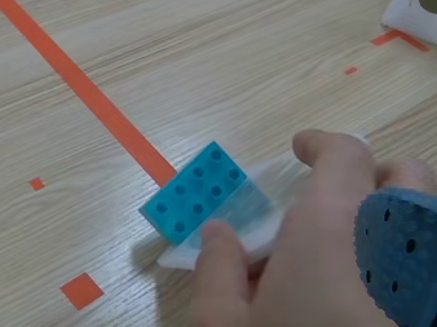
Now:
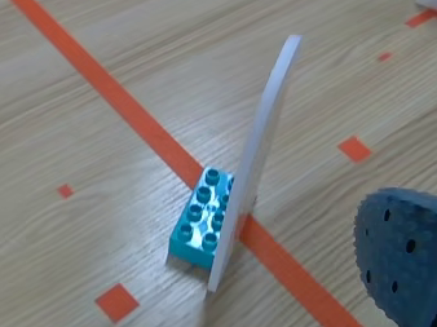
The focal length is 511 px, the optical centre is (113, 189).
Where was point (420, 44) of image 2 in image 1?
[385, 61]
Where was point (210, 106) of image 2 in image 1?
[182, 109]
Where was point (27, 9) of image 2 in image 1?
[10, 11]
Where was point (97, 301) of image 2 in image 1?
[63, 289]
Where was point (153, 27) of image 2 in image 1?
[131, 34]
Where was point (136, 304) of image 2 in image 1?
[100, 293]
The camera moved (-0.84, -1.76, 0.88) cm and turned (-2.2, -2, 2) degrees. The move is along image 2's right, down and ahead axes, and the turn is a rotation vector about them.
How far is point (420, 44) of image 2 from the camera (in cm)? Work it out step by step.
Same point in image 1: (385, 61)
Lens distortion: too large to triangulate
Depth by eye: about 45.2 cm
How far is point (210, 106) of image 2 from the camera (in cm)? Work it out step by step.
Same point in image 1: (182, 109)
Lens distortion: small
Without the rotation = (182, 109) rotated by (2.2, 2, -2) degrees = (198, 86)
Shift in y = 86 - 106 = -20 px
Pixels from centre = 86 - 189 = -103 px
Depth = (focal length * move down - pixels from centre * move ahead) / shift = (511 * (-1.76) - (-103) * 0.88) / (-20) = (-899.36 - (-90.64)) / (-20) = -808.72 / (-20) = 40.4 cm
